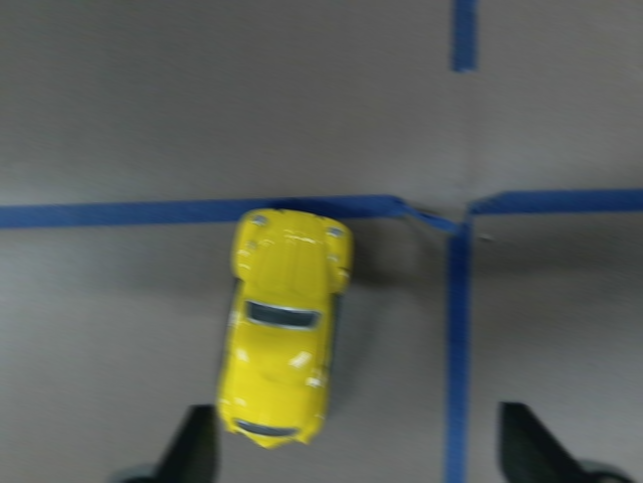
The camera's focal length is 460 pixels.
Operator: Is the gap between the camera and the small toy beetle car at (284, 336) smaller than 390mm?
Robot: Yes
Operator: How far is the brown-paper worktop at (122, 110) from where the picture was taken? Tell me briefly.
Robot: 203mm or so.
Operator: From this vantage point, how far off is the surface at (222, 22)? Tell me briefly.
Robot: Close to 197mm.
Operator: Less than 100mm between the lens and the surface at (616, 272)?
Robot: No
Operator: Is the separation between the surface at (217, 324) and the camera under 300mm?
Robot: Yes
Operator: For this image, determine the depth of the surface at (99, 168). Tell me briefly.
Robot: Maybe 208mm.
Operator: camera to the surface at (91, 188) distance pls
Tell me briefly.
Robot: Its depth is about 210mm.
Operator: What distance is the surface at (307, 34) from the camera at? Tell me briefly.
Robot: 198mm from the camera.
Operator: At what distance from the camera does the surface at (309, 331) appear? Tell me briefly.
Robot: Approximately 184mm.
